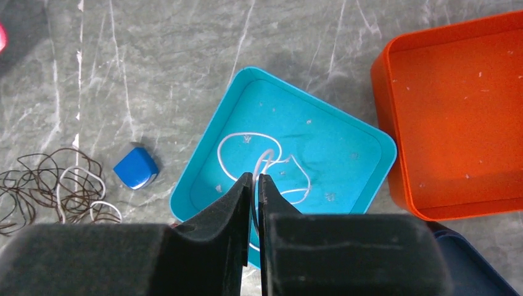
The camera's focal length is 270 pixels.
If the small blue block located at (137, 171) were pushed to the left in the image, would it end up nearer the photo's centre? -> no
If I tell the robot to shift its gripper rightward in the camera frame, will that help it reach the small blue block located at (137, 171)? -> no
